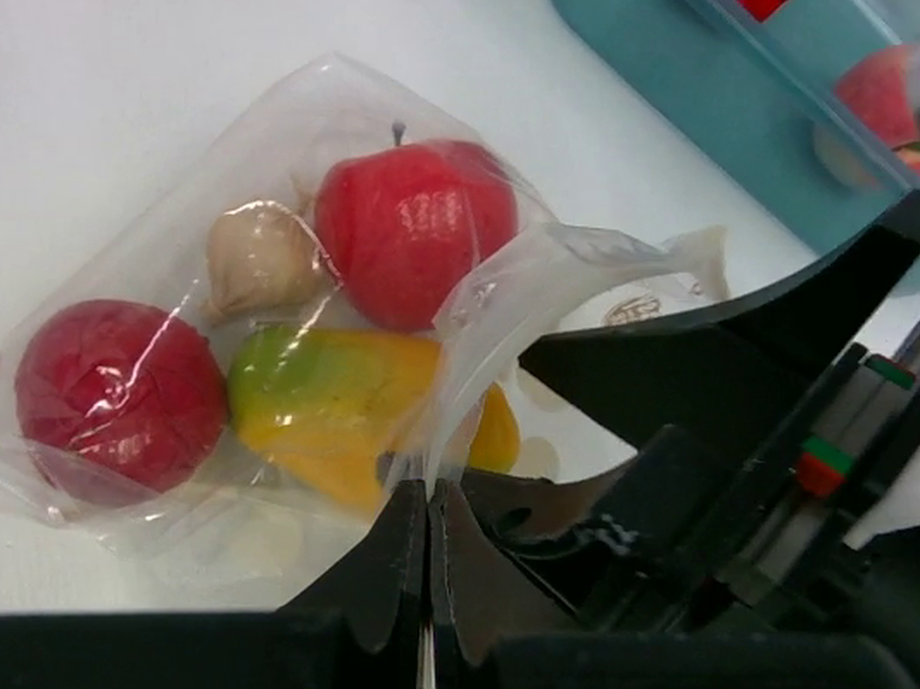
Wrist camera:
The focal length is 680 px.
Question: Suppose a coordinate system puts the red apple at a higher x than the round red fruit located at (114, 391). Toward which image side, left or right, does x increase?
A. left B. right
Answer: B

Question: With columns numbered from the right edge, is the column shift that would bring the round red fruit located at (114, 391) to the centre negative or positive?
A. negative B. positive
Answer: A

